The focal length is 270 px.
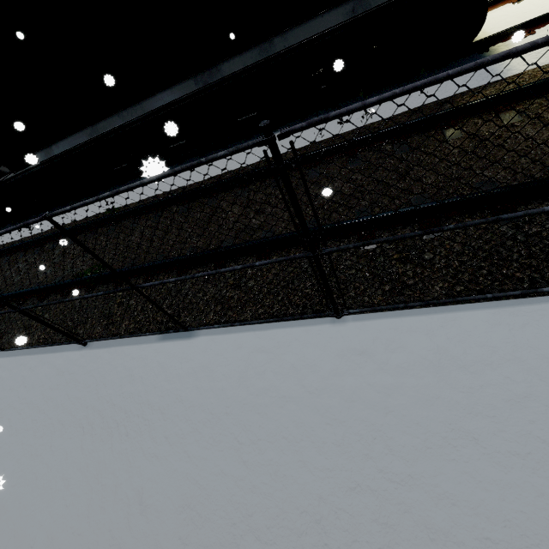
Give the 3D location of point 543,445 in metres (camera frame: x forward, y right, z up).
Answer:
(1.94, 1.90, -1.21)

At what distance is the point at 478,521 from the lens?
1924 mm

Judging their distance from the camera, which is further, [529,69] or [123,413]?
[529,69]

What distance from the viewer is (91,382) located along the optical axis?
418 cm

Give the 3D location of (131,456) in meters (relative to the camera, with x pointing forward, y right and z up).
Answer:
(3.18, -1.66, -2.11)

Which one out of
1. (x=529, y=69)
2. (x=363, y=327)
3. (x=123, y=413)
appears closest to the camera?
(x=363, y=327)

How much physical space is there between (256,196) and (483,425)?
14.7 ft

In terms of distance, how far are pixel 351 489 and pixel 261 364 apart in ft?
4.51

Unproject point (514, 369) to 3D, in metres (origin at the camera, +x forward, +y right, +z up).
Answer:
(2.23, 1.94, -0.77)

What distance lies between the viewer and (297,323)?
3.27m

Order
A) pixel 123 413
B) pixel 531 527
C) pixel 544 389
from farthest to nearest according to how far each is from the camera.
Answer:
pixel 123 413 → pixel 544 389 → pixel 531 527

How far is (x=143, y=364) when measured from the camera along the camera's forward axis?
3777 millimetres

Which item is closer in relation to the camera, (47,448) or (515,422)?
(515,422)

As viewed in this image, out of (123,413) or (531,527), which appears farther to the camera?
(123,413)

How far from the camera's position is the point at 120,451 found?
3.32 metres

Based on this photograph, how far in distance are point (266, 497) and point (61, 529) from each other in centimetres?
256

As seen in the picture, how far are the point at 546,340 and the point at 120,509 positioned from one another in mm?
4466

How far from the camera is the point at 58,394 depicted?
4.34m

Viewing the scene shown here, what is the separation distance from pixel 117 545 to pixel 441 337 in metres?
3.86

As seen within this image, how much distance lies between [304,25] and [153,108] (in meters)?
3.71

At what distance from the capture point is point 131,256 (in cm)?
553

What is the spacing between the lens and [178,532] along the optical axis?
2.66 meters

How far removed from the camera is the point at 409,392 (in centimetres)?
240
